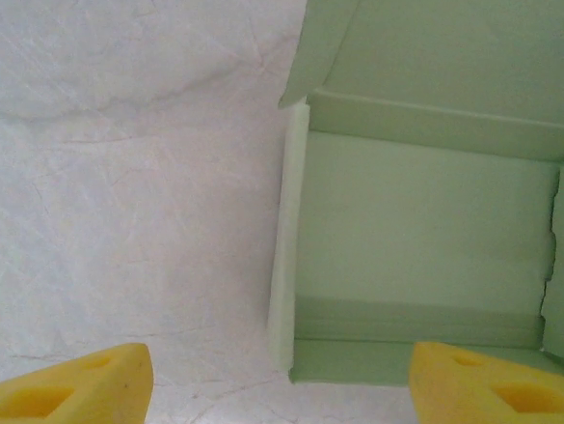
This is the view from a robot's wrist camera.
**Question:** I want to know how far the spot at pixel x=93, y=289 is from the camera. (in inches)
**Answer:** 6.6 in, roughly.

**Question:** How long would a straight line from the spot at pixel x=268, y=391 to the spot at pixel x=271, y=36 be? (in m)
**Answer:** Somewhere around 0.169 m.

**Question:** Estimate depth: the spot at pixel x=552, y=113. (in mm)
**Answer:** I'd estimate 148 mm.

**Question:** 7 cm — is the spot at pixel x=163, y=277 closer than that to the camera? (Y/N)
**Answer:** N.

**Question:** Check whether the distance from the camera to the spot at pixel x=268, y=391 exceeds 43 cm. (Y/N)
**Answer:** N.

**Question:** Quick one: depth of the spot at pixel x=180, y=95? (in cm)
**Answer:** It's roughly 17.4 cm from the lens.

